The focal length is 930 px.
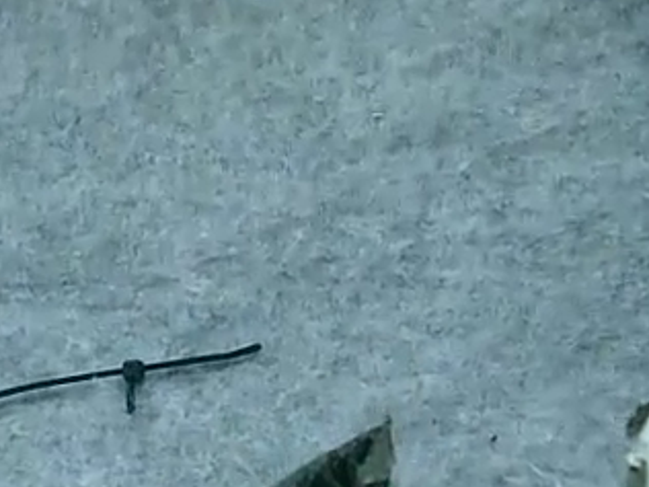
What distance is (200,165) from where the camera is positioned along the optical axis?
0.852ft

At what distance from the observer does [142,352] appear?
0.814ft

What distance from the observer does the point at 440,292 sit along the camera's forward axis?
0.754ft

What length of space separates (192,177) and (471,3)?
8.9 cm

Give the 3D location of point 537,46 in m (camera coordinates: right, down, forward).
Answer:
(0.055, -0.051, 0.242)

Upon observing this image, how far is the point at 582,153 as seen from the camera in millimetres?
231

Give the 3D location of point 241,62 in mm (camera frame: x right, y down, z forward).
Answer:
(-23, -50, 266)

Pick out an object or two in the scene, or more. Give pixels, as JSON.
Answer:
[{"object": "black cable tie", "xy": [134, 375]}]

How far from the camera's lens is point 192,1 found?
0.276m

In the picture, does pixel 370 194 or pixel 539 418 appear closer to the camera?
pixel 539 418

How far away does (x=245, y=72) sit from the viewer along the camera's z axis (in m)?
0.264

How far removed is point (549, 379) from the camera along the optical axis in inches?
8.50

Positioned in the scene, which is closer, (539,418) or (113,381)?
(539,418)

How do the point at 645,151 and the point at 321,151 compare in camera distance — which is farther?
the point at 321,151

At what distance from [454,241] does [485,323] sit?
2.3 centimetres

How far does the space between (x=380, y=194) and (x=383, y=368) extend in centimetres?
4.6

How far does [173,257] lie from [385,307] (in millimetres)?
60

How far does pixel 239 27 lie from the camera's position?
269mm
